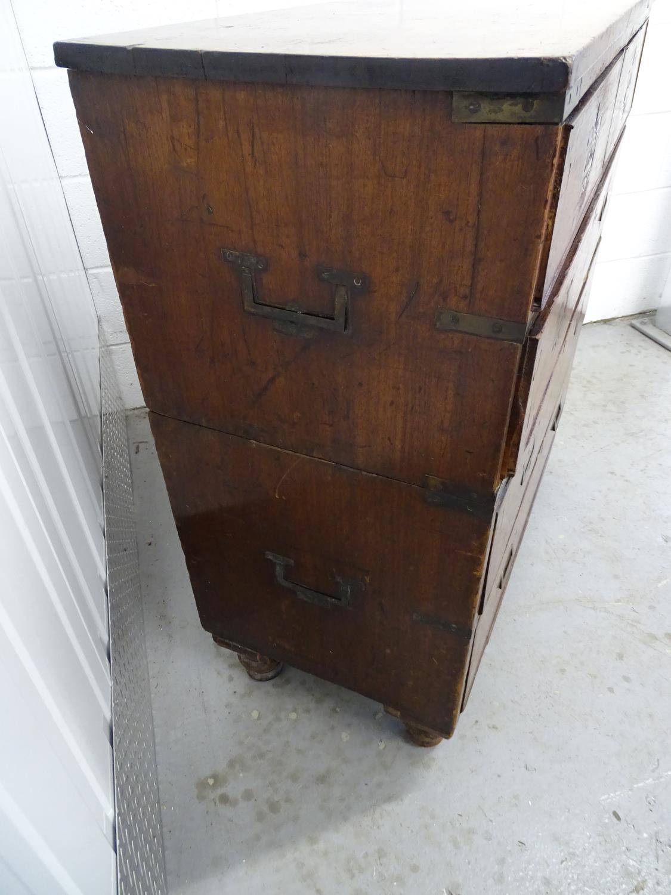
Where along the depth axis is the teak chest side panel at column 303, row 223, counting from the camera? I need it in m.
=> approximately 0.794 m
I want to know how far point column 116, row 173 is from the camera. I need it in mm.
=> approximately 844 mm
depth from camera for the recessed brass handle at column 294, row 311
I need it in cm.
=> approximately 84.1 cm
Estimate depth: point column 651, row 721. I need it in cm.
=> approximately 122.6 cm
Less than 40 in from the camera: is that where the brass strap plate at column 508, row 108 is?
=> yep
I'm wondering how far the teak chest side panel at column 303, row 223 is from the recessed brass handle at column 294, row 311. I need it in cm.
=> approximately 8.8 cm
